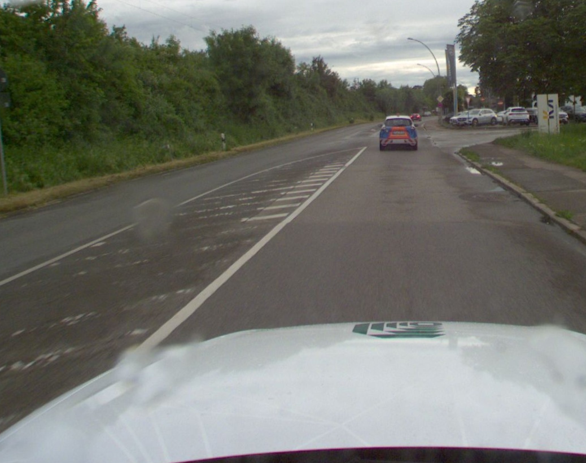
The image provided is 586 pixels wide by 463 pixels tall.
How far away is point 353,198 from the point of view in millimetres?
10291

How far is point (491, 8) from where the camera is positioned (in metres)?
25.9

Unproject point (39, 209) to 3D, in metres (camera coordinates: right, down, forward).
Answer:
(-5.15, -0.57, 12.73)

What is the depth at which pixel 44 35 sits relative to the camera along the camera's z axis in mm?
23372

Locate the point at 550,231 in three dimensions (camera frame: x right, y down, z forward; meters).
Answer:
(3.33, 0.04, 6.77)

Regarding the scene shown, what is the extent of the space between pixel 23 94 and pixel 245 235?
15575 millimetres

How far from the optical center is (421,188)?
36.5ft

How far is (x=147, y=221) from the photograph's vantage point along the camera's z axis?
364 inches

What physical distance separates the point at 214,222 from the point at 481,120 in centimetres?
4392

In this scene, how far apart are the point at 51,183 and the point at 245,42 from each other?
27.9m

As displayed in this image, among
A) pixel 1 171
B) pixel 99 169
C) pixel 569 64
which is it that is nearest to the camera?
pixel 1 171

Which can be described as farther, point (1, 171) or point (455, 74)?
point (455, 74)

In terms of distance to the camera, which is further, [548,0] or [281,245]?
[548,0]

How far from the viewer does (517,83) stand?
2733cm

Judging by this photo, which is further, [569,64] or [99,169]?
[569,64]

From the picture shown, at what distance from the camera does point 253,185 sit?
518 inches

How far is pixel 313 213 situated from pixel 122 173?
1063 cm

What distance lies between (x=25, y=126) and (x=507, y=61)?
19.0 metres

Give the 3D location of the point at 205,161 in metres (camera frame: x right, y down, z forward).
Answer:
(-3.43, -2.91, 23.50)

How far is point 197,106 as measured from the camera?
112 feet

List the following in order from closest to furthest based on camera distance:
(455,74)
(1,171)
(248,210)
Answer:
(248,210) → (1,171) → (455,74)

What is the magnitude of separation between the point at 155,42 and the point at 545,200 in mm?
34872

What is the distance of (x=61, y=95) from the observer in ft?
70.5
